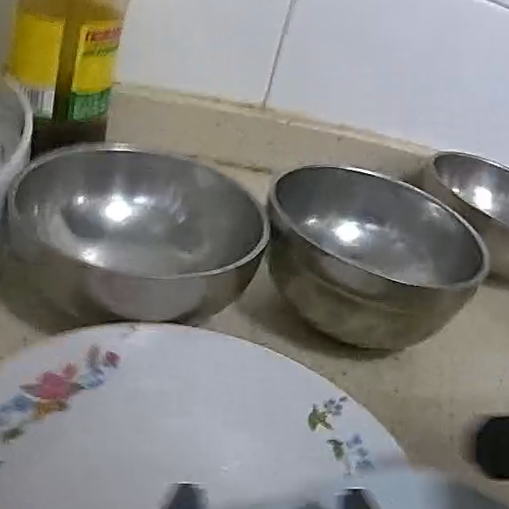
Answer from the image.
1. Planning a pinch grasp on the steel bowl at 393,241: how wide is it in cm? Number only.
9.4
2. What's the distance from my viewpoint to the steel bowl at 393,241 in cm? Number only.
35.3
